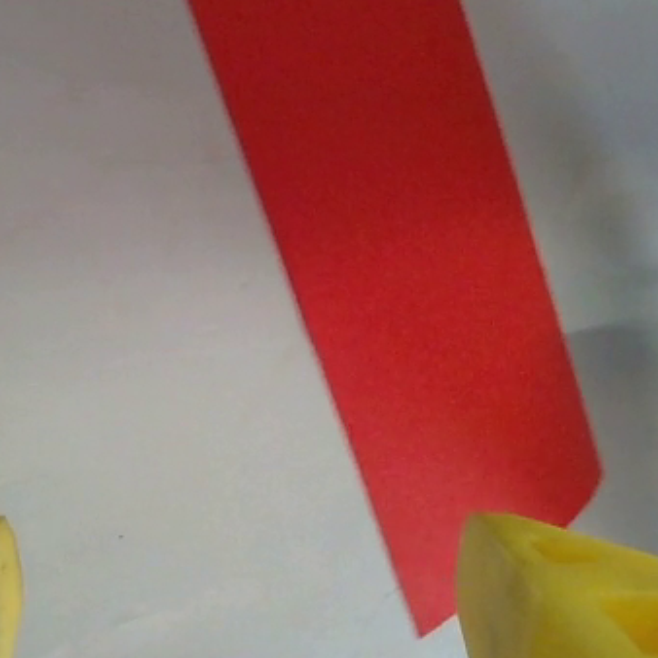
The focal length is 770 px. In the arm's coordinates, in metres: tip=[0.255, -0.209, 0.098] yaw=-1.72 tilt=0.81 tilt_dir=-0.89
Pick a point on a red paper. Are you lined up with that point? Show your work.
Red paper: pixel (337, 37)
Spot straight below the gripper: (15, 475)
Gap right in the picture ≈ 0.089 m
Gap up in the picture ≈ 0.114 m
Picture right, in the arm's axes = (cos(yaw), sin(yaw)) = (cos(-1.72), sin(-1.72)) = (-0.149, -0.989)
Picture up, in the arm's axes = (-sin(yaw), cos(yaw)) = (0.989, -0.149)
Move = gap right · picture right + gap up · picture up = 0.089 · (-0.149, -0.989) + 0.114 · (0.989, -0.149) = (0.099, -0.105) m
New position = tip + move = (0.255, -0.209) + (0.099, -0.105) = (0.354, -0.314) m
Length of the move = √(0.099² + (-0.105)²) = 0.144 m
Lined up (within 0.02 m)? 0.144 ≥ 0.02, so no
